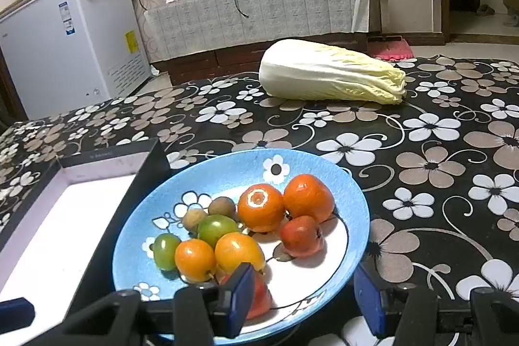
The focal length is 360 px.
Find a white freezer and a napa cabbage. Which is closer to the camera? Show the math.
White freezer: at (69, 44), depth ≈ 157.3 cm
Napa cabbage: at (332, 72), depth ≈ 45.1 cm
Compare the depths: 45.1 < 157.3
Closer to the camera: napa cabbage
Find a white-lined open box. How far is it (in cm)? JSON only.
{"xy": [41, 244], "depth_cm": 32.3}
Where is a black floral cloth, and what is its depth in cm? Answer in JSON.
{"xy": [465, 158], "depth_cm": 35.1}
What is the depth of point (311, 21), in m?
1.698
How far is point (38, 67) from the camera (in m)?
1.655
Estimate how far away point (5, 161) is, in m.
0.540
